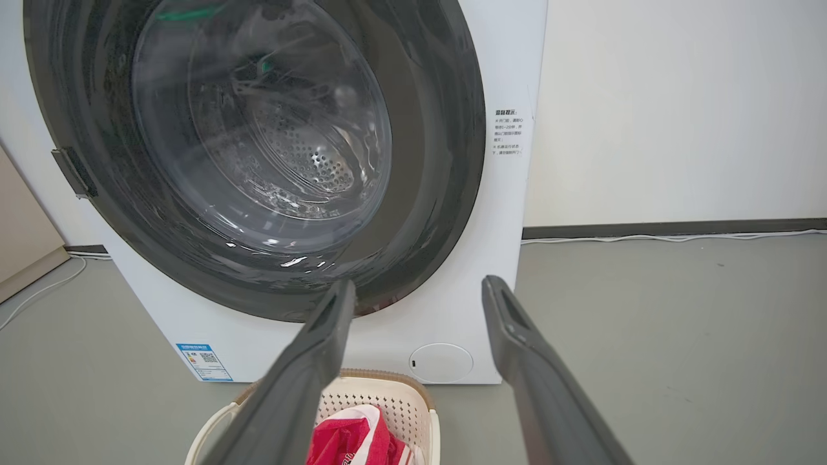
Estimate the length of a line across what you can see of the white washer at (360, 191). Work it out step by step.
True size ≈ 57.0 cm
Edges: (75, 191), (524, 191)
Size in pixels = 524 - 75 = 449 px
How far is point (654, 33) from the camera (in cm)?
68.2
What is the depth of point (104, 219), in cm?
43.3
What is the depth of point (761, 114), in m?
0.737
